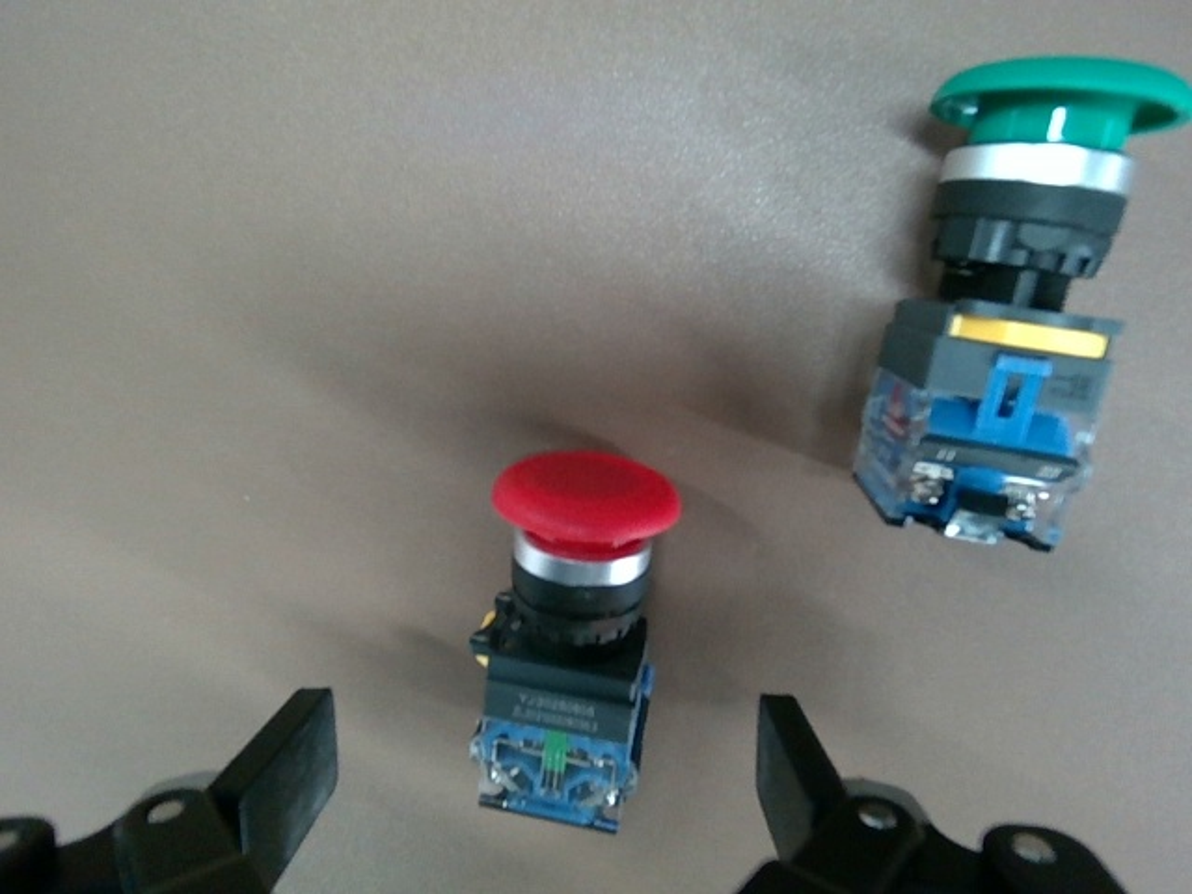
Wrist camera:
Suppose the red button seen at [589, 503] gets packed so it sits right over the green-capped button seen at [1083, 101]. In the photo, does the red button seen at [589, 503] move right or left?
right
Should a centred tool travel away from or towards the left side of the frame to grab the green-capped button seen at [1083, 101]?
away from
